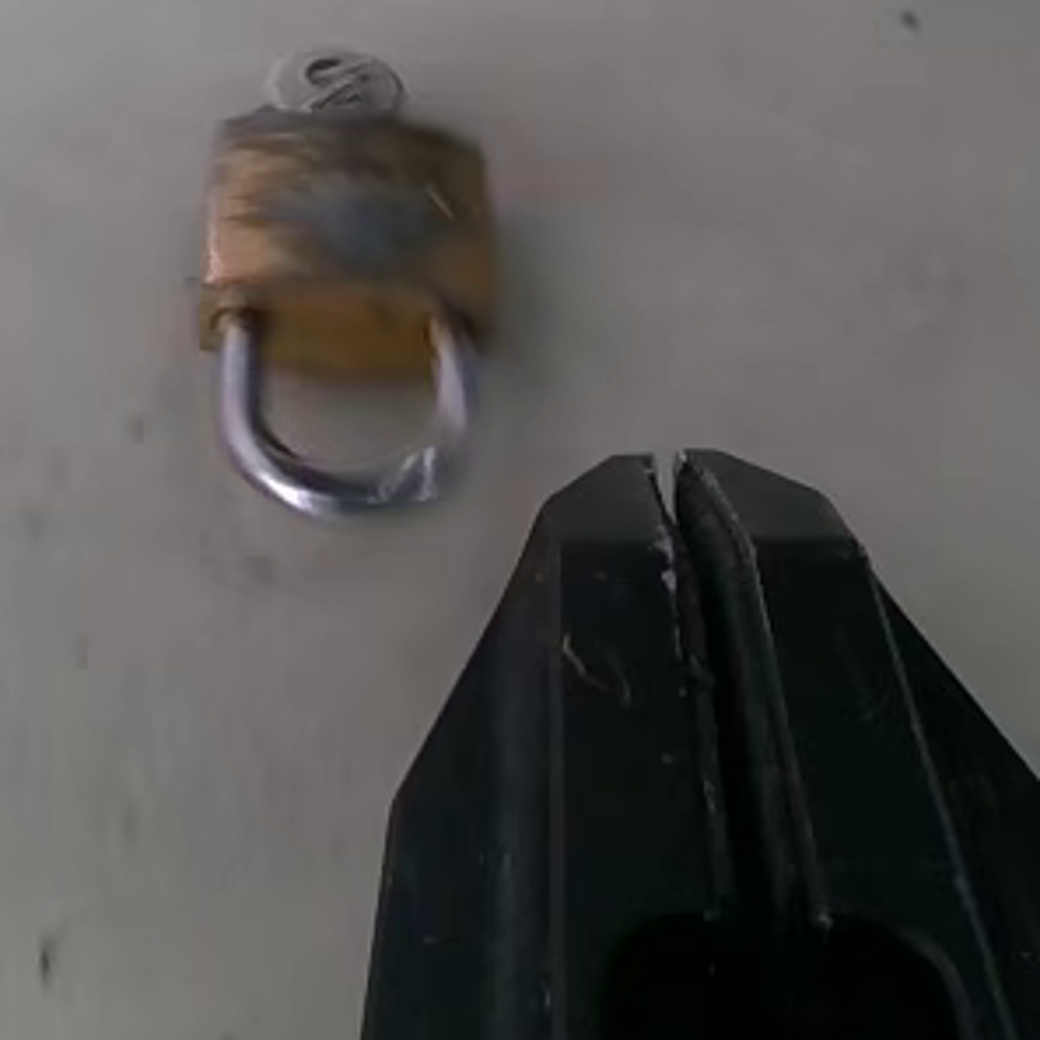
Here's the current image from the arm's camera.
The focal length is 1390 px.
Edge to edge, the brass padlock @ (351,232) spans 2 centimeters.
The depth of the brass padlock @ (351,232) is 11 centimeters.
